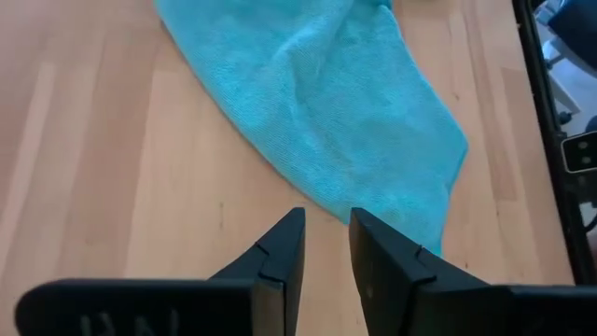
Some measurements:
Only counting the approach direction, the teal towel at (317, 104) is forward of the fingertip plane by 0.231 m.
